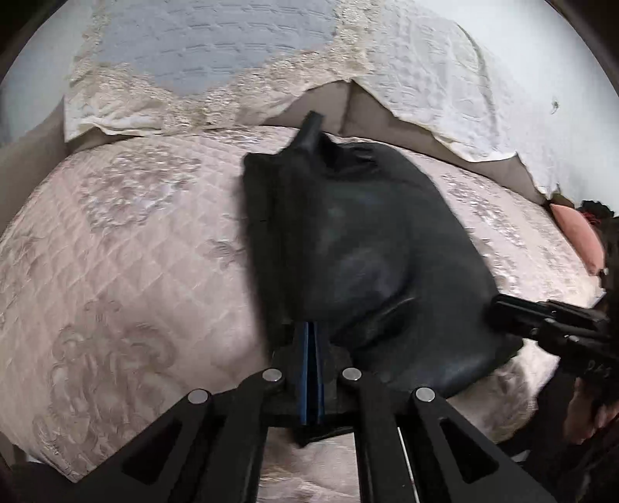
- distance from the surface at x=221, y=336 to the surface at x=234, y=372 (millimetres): 25
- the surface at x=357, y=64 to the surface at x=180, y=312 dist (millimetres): 591
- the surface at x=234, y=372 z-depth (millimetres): 125
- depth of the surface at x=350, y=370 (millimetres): 76
